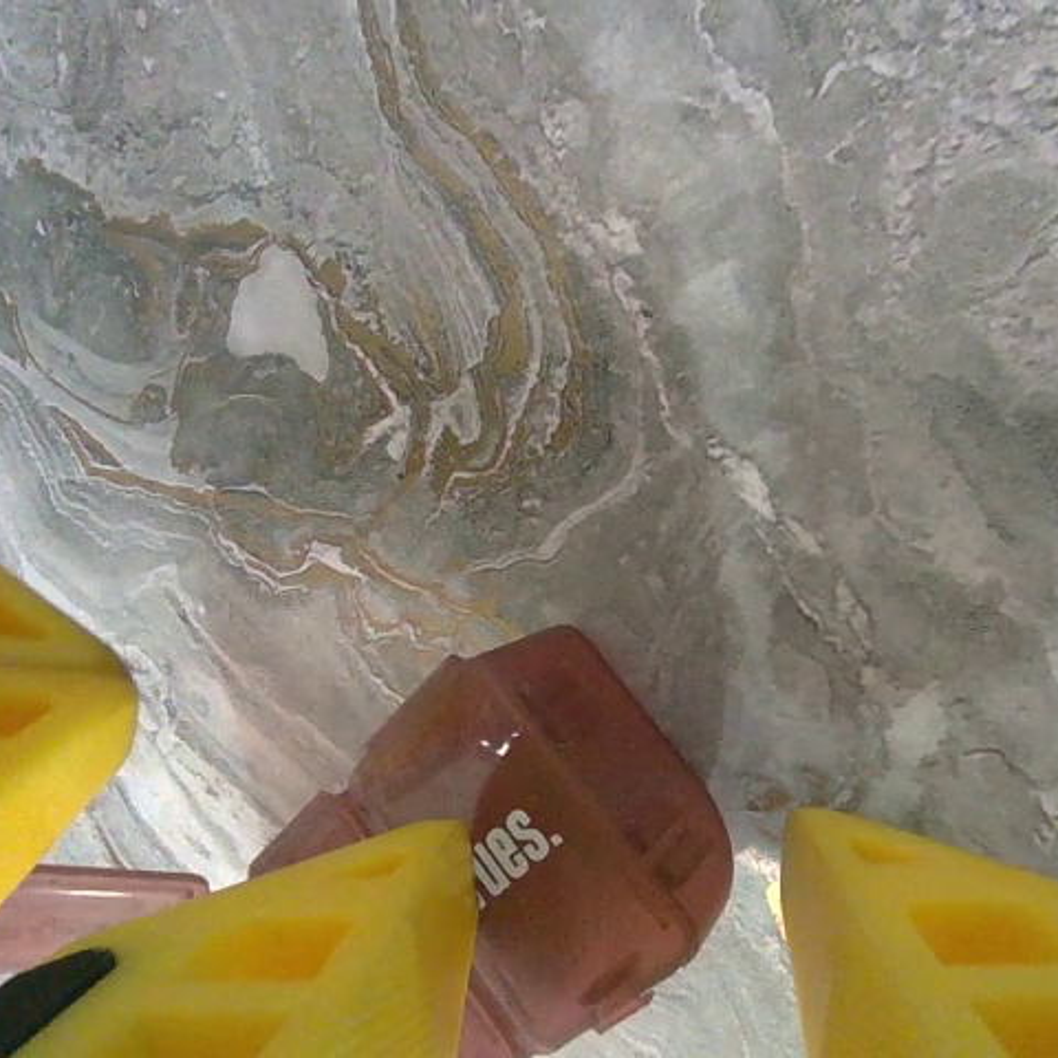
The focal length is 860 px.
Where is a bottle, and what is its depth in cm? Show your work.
Pixel: (600, 838)
Edges: (384, 723), (658, 982)
Apparent span = √((658 - 384)² + (982 - 723)²) = 377 px
Actual span ≈ 4.1 cm
Distance from the camera = focal length · actual span / apparent span = 860 · 4.1 / 377 = 9.4 cm
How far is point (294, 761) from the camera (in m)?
0.138
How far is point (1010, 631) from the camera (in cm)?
8.8
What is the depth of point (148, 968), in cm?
6.2
